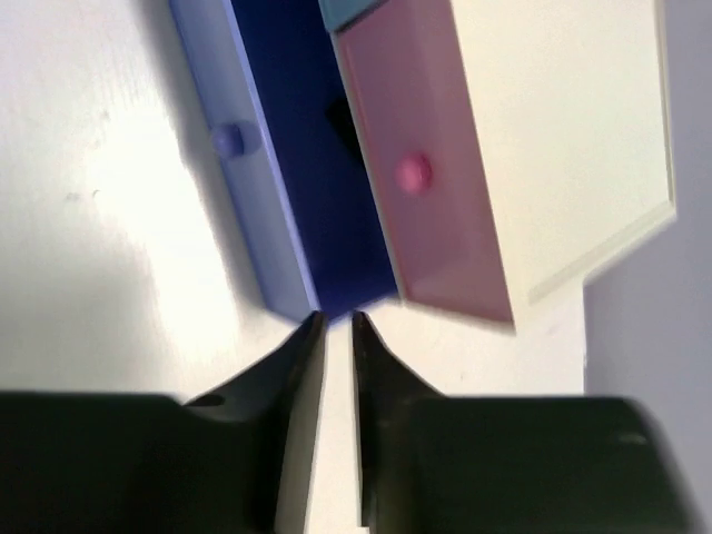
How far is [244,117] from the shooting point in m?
0.22

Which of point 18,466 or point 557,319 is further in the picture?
point 557,319

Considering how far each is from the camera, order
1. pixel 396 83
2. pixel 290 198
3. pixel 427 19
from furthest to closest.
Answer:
pixel 290 198 > pixel 396 83 > pixel 427 19

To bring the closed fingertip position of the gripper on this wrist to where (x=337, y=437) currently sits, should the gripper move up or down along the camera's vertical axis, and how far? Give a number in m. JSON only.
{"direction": "down", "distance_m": 0.113}

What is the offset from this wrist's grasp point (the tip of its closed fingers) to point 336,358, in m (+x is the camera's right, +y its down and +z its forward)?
(-0.009, 0.049, 0.187)

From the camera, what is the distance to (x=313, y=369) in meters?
0.11

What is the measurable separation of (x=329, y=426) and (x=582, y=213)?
23.5cm

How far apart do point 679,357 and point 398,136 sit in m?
0.47

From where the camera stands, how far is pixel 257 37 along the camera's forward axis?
10.94 inches

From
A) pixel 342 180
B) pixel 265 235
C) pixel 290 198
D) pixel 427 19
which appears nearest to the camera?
pixel 427 19

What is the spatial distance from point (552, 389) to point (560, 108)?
0.40 meters

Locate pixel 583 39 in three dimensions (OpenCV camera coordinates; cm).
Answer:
(10.8, -11.2, 20.6)

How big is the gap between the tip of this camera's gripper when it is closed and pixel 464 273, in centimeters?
8.7

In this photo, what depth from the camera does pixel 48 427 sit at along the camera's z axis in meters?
0.03

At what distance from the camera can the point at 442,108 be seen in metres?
0.18

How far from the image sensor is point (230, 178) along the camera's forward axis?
0.27 metres

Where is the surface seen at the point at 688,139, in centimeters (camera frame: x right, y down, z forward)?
(34.2, -13.8, 44.3)

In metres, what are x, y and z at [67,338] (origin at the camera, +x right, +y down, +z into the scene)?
(-0.158, 0.036, 0.236)

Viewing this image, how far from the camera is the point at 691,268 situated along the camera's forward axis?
0.46m

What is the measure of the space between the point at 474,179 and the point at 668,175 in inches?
6.47

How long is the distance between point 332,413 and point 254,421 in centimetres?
30.0

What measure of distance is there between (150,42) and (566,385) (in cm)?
54.1

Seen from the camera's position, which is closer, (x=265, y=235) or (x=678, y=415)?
(x=265, y=235)

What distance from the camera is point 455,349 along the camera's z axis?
0.41 m

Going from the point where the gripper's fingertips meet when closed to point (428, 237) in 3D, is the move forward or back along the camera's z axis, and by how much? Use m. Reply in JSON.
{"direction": "forward", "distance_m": 0.072}

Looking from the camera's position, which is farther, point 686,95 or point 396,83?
point 686,95

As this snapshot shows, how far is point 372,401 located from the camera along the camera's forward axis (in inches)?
2.96
